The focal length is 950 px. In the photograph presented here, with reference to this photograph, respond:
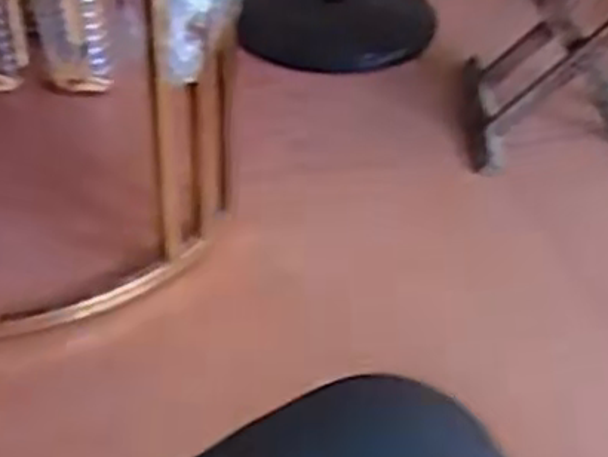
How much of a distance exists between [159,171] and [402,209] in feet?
1.133

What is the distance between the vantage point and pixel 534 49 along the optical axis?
152.3 centimetres

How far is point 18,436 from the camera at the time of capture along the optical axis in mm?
1071

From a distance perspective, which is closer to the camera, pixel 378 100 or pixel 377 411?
pixel 377 411

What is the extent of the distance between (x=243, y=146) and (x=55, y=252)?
0.345m

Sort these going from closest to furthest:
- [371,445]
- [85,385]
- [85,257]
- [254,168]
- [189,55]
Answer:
[371,445] → [189,55] → [85,385] → [85,257] → [254,168]

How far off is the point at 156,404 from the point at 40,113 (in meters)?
0.537

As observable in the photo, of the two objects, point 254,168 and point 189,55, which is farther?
point 254,168

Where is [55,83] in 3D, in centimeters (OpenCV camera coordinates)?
(-39.5, -22.9, 149.5)

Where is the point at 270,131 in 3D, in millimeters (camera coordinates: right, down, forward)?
(-55, -159, 1558)

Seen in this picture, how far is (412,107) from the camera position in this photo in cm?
153.6

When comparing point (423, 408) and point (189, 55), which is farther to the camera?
point (189, 55)

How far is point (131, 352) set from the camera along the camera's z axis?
1.138 meters

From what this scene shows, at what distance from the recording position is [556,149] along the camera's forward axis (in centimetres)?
143.0

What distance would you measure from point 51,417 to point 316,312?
33.2 centimetres

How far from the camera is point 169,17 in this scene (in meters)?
0.966

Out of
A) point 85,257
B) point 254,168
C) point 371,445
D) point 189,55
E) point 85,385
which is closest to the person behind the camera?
point 371,445

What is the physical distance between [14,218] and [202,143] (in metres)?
0.273

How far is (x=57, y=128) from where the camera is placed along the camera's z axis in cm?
137.0

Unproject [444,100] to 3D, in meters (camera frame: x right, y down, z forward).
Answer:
(0.225, -0.206, 1.530)

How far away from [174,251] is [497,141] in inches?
20.24

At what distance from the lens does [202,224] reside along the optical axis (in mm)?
1254

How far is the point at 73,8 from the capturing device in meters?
1.473
